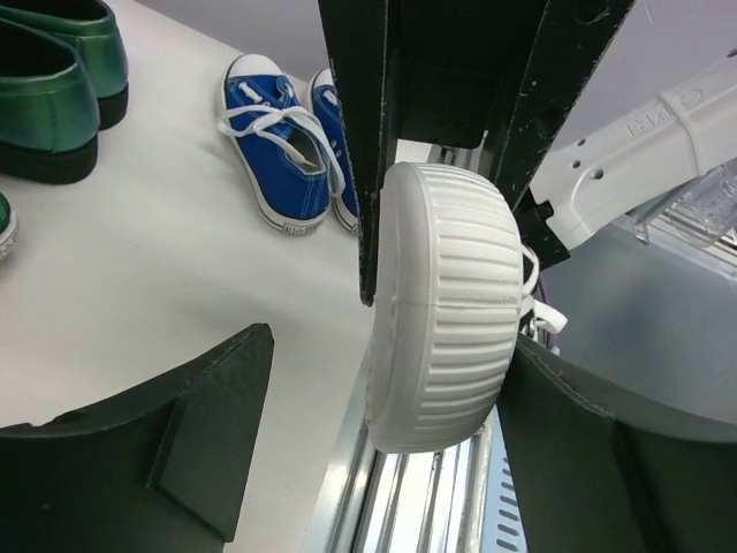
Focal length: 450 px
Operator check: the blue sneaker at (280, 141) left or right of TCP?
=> left
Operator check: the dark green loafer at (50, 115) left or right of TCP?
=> left
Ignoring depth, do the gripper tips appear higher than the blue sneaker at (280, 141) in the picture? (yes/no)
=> No.
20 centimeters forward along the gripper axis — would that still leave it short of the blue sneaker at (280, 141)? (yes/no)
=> Yes.
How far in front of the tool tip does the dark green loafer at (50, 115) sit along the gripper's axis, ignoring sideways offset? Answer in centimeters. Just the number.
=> 23.3
